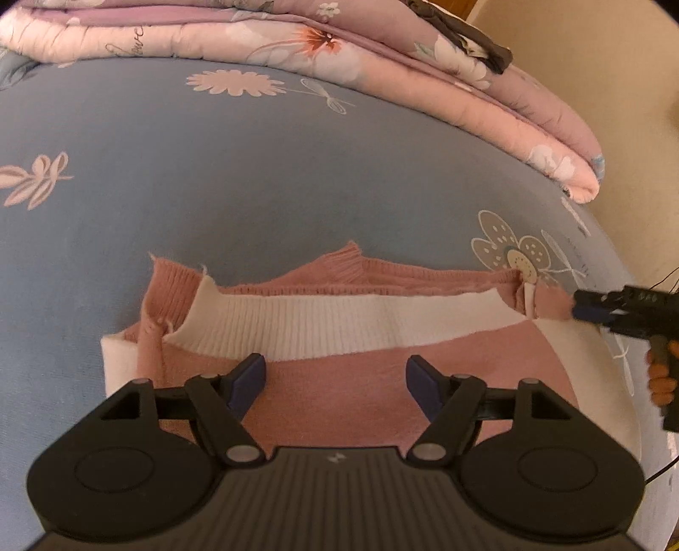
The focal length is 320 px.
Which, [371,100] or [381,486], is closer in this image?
[381,486]

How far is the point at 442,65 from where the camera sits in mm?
471

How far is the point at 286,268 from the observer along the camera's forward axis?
21.6cm

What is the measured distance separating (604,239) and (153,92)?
1081 millimetres

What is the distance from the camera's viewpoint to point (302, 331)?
16.5cm

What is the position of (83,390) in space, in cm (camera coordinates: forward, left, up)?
(12.3, 13.4, -5.6)

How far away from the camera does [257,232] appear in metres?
0.225

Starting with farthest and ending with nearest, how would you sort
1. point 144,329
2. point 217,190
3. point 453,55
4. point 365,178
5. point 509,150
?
point 509,150
point 453,55
point 365,178
point 217,190
point 144,329

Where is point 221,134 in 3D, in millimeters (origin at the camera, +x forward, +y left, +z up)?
(284, 117, 156)

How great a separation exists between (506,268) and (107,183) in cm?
40.7

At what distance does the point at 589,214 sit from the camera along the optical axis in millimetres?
726

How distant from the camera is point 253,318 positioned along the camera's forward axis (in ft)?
0.518

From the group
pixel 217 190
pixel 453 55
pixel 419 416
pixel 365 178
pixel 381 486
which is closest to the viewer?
pixel 381 486

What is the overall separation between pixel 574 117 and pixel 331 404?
91.5 centimetres

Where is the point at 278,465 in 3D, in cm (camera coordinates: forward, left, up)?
(5.6, 1.1, -3.6)

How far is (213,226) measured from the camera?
0.215 metres

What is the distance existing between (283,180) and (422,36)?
1.440 ft

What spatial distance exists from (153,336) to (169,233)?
0.099 m

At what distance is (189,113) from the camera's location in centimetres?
29.2

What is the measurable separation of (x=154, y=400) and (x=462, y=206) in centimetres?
38.2

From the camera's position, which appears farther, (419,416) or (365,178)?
(365,178)

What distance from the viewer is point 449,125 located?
0.568 metres

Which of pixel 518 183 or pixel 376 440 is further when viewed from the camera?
pixel 518 183
